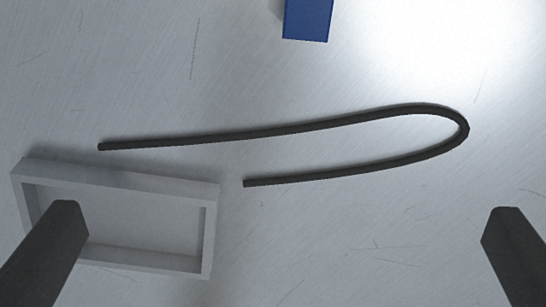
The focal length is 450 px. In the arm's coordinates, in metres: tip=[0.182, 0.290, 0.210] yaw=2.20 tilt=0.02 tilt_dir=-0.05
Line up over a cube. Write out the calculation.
Cube: pixel (307, 20)
Going straight down, the gripper lands at: (289, 24)
Offset right in the picture ≈ 0.008 m
Offset up in the picture ≈ 0.011 m
Picture right, in the arm's axes = (cos(yaw), sin(yaw)) = (cos(2.20), sin(2.20)) = (-0.589, 0.808)
Picture up, in the arm's axes = (-sin(yaw), cos(yaw)) = (-0.808, -0.589)
Move = offset right × picture right + offset up × picture up = 0.008 × (-0.589, 0.808) + 0.011 × (-0.808, -0.589) = (-0.014, 0.000) m
New position = tip + move = (0.182, 0.290) + (-0.014, 0.000) = (0.168, 0.290) m
Distance to move = √((-0.014)² + 0.000²) = 0.014 m
Lined up to begin with (within 0.02 m)? 0.014 < 0.02, so yes
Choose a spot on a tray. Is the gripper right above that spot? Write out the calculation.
Tray: pixel (125, 218)
Going straight down, the gripper lands at: (289, 24)
Offset right in the picture ≈ -0.112 m
Offset up in the picture ≈ -0.139 m
Picture right, in the arm's axes = (cos(yaw), sin(yaw)) = (cos(2.20), sin(2.20)) = (-0.589, 0.808)
Picture up, in the arm's axes = (-sin(yaw), cos(yaw)) = (-0.808, -0.589)
Move = offset right × picture right + offset up × picture up = -0.112 × (-0.589, 0.808) + (-0.139) × (-0.808, -0.589) = (0.178, -0.009) m
New position = tip + move = (0.182, 0.290) + (0.178, -0.009) = (0.360, 0.281) m
Distance to move = √(0.178² + (-0.009)²) = 0.178 m
Lined up (within 0.02 m)? 0.178 ≥ 0.02, so no
